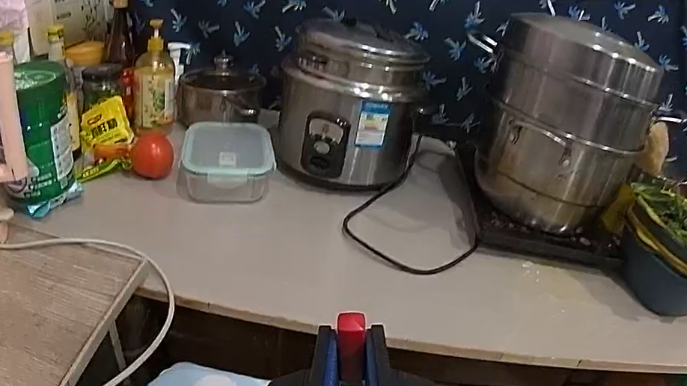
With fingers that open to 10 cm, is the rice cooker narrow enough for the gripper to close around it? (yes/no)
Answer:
No
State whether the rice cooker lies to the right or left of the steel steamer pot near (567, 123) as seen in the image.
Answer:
Left
